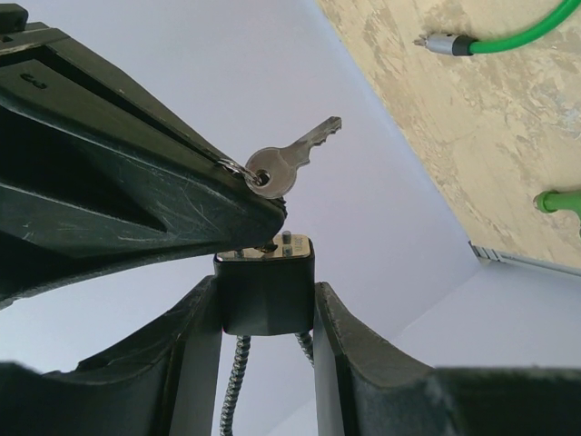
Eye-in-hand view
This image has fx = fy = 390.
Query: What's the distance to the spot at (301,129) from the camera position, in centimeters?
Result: approximately 74 centimetres
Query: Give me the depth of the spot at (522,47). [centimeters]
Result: approximately 38 centimetres
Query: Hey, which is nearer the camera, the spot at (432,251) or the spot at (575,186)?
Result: the spot at (575,186)
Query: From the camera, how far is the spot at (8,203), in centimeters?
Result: approximately 10 centimetres
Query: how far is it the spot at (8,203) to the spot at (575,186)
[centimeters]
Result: approximately 52 centimetres
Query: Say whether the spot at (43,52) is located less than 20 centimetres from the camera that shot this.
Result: yes
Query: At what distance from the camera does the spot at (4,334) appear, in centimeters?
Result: approximately 67 centimetres
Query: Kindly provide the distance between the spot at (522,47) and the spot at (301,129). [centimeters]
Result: approximately 41 centimetres
